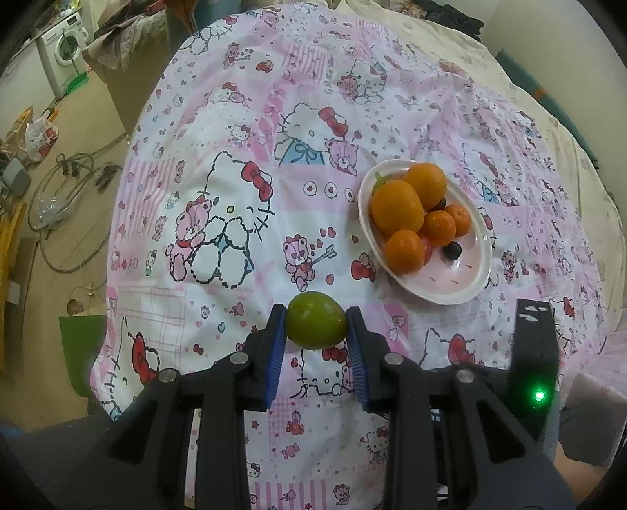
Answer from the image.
Question: The surface at (245, 403) — depth?
A) 64 mm B) 45 mm C) 32 mm D) 23 mm
Answer: A

Question: Depth of the surface at (336, 137) minus depth of the surface at (231, 206)?
A) 208 mm B) 131 mm C) 331 mm D) 82 mm
Answer: D

Question: Estimate the camera's range to the surface at (514, 234).
A) 302 mm B) 152 mm
Answer: A

Question: Assess if the surface at (382, 372) is at a larger distance from the camera than the surface at (256, 64).
A) No B) Yes
Answer: A

Question: how far the surface at (382, 372) from the surface at (245, 403)
A) 33 mm B) 47 mm C) 67 mm D) 23 mm
Answer: B

Question: Depth reading at the surface at (278, 170)?
A) 367 mm B) 251 mm
Answer: B

